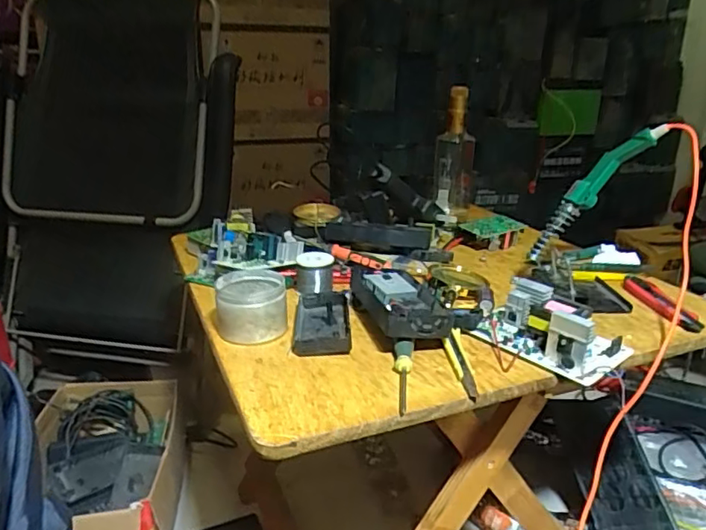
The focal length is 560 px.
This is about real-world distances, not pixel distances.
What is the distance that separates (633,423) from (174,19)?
1.379 m

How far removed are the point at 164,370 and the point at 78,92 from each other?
65.6 centimetres

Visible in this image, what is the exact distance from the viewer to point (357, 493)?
1.168 metres

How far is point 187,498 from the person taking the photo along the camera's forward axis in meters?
1.169

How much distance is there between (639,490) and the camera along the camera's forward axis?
1085 mm

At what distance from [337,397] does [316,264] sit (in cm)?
25.0

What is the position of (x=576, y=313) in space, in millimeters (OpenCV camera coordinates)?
(245, 54, 614)

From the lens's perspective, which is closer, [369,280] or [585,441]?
[369,280]

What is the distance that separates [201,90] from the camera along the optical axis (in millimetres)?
1135

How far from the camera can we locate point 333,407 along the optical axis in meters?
0.532

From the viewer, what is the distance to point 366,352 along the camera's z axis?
2.077 ft

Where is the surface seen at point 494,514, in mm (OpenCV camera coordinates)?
(263, 464, 1042)

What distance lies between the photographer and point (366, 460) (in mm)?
1246

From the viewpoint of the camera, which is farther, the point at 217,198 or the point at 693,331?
the point at 217,198

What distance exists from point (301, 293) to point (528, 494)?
451 mm

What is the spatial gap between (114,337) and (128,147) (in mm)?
414

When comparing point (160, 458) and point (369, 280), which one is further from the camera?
point (160, 458)

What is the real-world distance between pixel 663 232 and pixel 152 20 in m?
1.527

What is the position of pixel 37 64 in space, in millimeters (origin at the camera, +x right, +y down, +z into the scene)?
(-719, -457, 1278)

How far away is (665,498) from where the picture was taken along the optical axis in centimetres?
109.8

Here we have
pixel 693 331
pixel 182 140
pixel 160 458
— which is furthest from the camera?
pixel 182 140

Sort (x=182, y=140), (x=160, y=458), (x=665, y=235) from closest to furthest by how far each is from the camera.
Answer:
(x=160, y=458) → (x=182, y=140) → (x=665, y=235)

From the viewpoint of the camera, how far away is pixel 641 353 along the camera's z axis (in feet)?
2.089
